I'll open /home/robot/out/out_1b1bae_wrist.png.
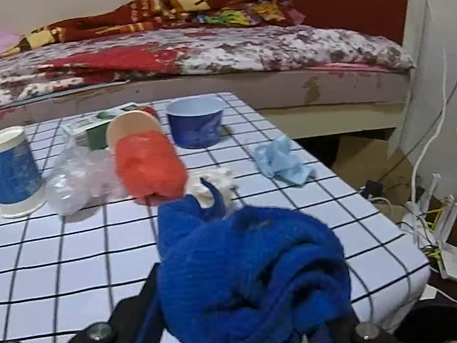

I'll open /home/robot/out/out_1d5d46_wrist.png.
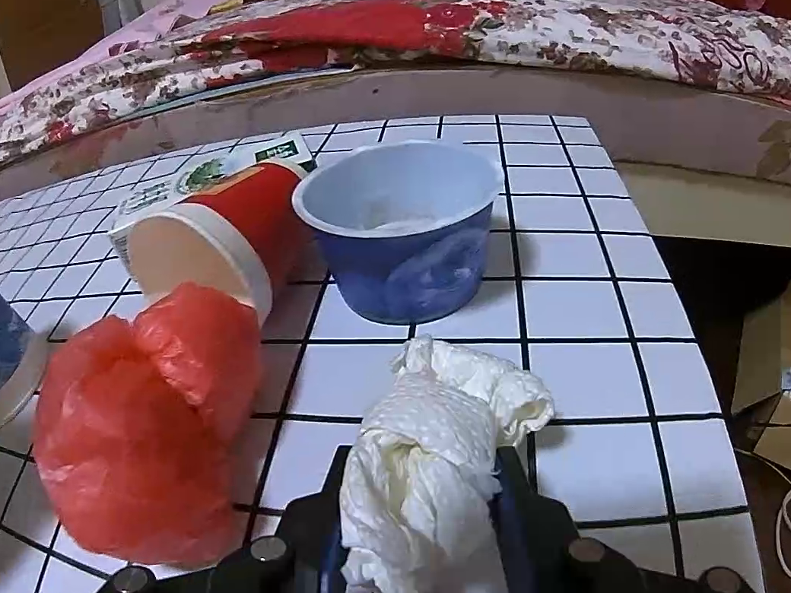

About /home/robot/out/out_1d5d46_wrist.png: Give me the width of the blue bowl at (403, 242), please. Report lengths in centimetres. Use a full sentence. The estimated width of the blue bowl at (403, 242) is 7.7 cm.
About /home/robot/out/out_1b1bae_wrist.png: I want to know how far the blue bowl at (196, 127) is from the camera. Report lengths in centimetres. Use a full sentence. The camera is separated from the blue bowl at (196, 127) by 39.6 cm.
